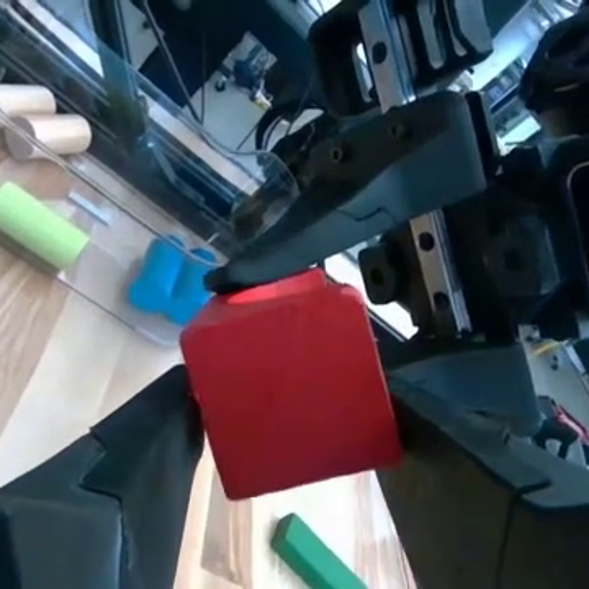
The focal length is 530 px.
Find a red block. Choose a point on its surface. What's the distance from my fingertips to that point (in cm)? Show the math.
Where the fingertips would meet: at (284, 387), depth ≈ 10.9 cm
Red block: at (277, 342), depth ≈ 8.5 cm
Ahead = object depth - fingertip depth = 8.5 - 10.9 = -2.4 cm
Right of the fingertips ≈ -0.3 cm
Down from the fingertips ≈ -1.1 cm
Straight-line distance = √(ahead² + right² + down²) = √((-2.4)² + (-0.3)² + (-1.1)²) = 2.7 cm
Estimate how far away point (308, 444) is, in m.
0.086
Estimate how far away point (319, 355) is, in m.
0.085
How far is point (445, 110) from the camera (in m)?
0.139
